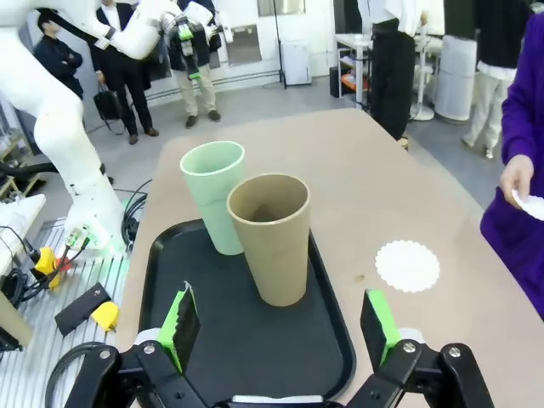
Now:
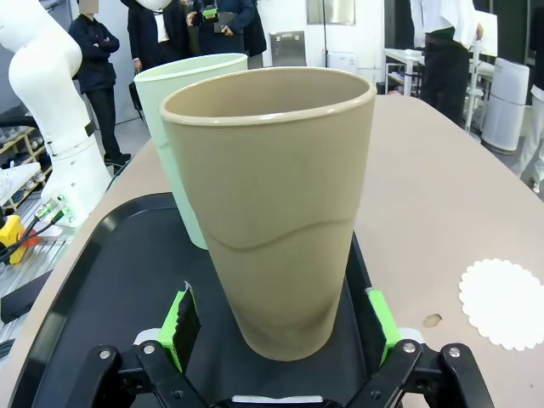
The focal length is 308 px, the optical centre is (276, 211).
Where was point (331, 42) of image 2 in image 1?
[283, 31]
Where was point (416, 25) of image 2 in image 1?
[364, 15]
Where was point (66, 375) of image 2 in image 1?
hidden
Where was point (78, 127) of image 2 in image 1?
[95, 170]
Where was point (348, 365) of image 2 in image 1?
[316, 305]
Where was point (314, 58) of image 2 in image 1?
[268, 48]
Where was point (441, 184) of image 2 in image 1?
[370, 191]
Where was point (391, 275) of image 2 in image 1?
[335, 257]
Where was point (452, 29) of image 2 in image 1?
[396, 20]
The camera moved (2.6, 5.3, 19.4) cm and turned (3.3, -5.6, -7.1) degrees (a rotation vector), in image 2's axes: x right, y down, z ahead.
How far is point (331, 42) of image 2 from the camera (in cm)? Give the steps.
In image 1: (283, 31)
Lens distortion: too large to triangulate
Estimated depth ≈ 328.7 cm
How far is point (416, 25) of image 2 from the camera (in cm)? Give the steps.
In image 1: (364, 15)
Lens distortion: too large to triangulate
Estimated depth ≈ 176.7 cm
